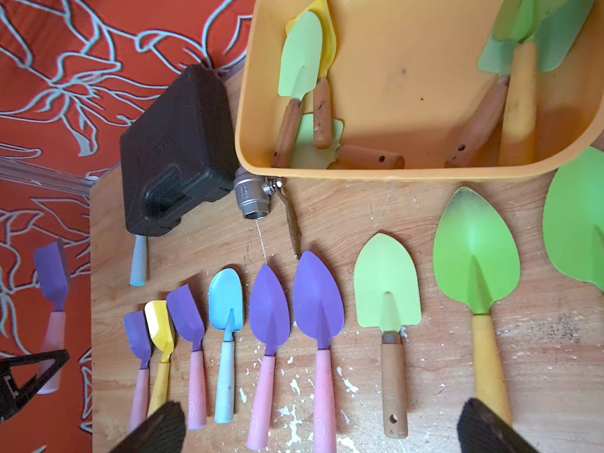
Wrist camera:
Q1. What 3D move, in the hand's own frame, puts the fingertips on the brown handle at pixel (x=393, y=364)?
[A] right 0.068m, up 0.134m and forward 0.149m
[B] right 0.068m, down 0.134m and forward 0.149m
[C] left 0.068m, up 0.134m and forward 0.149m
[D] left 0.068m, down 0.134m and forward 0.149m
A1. [B] right 0.068m, down 0.134m and forward 0.149m

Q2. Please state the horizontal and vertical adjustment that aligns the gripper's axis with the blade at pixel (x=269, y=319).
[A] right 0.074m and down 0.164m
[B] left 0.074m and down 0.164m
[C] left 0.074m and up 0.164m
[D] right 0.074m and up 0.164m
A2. [B] left 0.074m and down 0.164m

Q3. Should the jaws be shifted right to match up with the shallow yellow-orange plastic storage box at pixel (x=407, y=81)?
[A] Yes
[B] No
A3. [A] Yes

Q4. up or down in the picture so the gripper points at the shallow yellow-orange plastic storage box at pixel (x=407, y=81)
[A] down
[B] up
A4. [B] up

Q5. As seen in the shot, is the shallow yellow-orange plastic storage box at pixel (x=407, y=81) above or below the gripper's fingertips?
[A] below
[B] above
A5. [B] above

